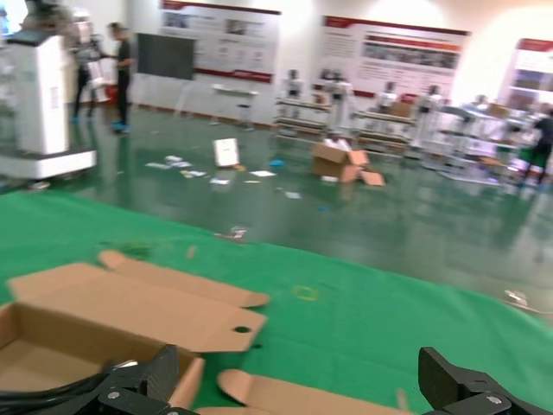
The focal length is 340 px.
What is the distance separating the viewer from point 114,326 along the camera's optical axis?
386 mm

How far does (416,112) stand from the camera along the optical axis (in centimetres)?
499.1

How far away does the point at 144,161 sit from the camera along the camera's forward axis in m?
3.92

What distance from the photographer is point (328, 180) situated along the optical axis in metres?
4.20

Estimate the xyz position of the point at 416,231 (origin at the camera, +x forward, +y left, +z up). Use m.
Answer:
(2.899, -1.182, -0.185)

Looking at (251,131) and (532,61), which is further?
(251,131)

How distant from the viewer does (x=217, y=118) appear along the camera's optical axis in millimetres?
5988

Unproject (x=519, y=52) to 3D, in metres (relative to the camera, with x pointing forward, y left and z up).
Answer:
(4.438, -3.201, 2.088)

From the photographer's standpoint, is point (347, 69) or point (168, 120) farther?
point (168, 120)

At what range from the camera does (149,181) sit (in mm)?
3281

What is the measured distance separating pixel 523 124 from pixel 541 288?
3192 millimetres

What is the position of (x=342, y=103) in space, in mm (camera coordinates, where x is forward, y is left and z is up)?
(5225, -993, 1645)

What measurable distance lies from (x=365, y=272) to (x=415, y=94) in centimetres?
494.9

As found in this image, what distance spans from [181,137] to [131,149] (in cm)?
99.2

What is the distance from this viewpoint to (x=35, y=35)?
2.55 m

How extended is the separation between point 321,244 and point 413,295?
182.6cm

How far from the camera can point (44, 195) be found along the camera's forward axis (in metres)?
0.85

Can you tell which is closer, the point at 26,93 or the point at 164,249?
the point at 164,249

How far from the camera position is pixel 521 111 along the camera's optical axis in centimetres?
458.3

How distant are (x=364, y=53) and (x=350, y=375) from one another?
209.01 inches

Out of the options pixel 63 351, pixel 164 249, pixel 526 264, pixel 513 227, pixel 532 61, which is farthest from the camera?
pixel 532 61

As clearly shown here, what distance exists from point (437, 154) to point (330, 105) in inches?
70.34

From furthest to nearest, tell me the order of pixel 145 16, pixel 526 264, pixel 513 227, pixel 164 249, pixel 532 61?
pixel 145 16
pixel 532 61
pixel 513 227
pixel 526 264
pixel 164 249
